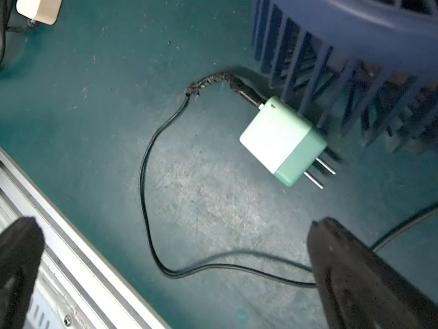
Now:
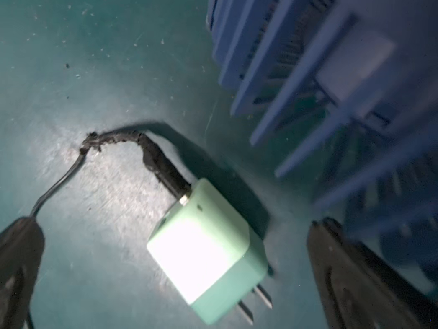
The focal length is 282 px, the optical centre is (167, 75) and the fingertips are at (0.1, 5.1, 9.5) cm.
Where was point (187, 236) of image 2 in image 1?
[266, 127]
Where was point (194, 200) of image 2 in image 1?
[267, 103]
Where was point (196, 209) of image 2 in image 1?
[271, 108]
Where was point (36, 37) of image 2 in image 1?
[146, 28]
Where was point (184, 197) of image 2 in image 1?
[261, 104]
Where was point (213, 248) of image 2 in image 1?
[284, 133]
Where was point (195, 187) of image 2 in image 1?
[268, 99]
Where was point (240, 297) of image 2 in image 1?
[308, 165]
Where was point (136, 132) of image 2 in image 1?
[222, 73]
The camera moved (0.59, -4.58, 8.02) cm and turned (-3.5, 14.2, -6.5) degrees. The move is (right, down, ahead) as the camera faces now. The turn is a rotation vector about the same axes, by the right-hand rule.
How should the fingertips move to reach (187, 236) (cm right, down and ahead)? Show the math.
Same point in image 1: (266, 127)
Lens distortion: small
Corrected for the turn = (266, 127) rotated by (3.5, -14.2, 6.5) degrees = (187, 114)
Disparity in y = 114 - 236 = -122 px
Pixels from centre = 114 - 75 = 39 px
Depth = (focal length * move down - pixels from centre * move ahead) / disparity = (282 * (-4.58) - 39 * 8.02) / (-122) = (-1291.56 - 312.78) / (-122) = -1604.34 / (-122) = 13.2 cm
Right of the camera ~ 0.9 cm
Down from the camera ~ 7.1 cm
From the fingertips = (right, down, depth) - fingertips = (0.9, 7.1, 13.2) - (0.1, 5.1, 9.5) = (0.8, 2.0, 3.7) cm
Between the fingers? no
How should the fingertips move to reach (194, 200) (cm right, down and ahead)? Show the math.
Same point in image 1: (267, 103)
Lens distortion: small
Corrected for the turn = (267, 103) rotated by (3.5, -14.2, 6.5) degrees = (191, 91)
Disparity in y = 91 - 200 = -109 px
Pixels from centre = 91 - 75 = 16 px
Depth = (focal length * move down - pixels from centre * move ahead) / disparity = (282 * (-4.58) - 16 * 8.02) / (-109) = (-1291.56 - 128.32) / (-109) = -1419.88 / (-109) = 13.0 cm
Right of the camera ~ 1.2 cm
Down from the camera ~ 5.4 cm
From the fingertips = (right, down, depth) - fingertips = (1.2, 5.4, 13.0) - (0.1, 5.1, 9.5) = (1.1, 0.3, 3.5) cm
Between the fingers? no
